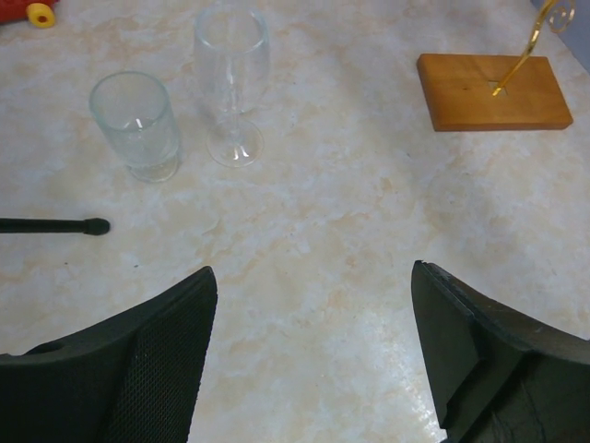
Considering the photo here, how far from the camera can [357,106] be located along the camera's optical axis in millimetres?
537

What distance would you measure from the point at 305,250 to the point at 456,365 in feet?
1.166

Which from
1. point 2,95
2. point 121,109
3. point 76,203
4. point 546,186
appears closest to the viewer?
point 121,109

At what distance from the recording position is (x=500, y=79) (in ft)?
1.837

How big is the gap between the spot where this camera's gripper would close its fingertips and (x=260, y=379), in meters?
0.291

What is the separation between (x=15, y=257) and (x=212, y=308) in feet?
1.231

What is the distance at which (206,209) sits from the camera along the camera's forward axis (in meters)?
0.460

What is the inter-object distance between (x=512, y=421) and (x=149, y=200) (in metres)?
0.438

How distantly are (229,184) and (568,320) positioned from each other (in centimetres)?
44.0

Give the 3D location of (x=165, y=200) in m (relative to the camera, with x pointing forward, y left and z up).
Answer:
(0.458, 0.145, 0.023)

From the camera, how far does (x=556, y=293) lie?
0.470 m

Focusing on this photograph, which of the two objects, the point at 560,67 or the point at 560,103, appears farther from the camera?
the point at 560,67

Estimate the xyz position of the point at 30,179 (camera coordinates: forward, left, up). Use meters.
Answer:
(0.449, 0.288, 0.046)

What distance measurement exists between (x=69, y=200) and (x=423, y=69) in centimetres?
48.1

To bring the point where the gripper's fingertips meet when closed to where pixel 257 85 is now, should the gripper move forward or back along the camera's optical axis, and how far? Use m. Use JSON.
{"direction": "forward", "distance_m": 0.220}

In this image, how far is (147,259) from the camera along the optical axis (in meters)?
0.432

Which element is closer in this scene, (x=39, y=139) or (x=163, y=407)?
(x=163, y=407)

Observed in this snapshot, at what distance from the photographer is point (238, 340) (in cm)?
41.3

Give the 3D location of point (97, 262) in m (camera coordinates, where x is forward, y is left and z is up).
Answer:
(0.425, 0.205, -0.043)

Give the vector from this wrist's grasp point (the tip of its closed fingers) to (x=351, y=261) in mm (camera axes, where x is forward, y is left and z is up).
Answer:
(308, -56, -27)

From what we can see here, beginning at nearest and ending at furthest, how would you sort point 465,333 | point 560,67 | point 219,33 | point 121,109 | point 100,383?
point 100,383, point 465,333, point 219,33, point 121,109, point 560,67

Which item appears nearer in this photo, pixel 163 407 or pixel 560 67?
pixel 163 407

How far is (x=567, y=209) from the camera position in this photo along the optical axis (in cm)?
51.7

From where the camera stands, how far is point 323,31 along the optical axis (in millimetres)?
578

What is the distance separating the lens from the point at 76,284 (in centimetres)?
41.5

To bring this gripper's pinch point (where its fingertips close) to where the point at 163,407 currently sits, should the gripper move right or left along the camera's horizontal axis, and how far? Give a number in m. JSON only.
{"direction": "left", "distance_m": 0.040}

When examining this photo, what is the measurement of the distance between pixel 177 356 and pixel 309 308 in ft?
1.098
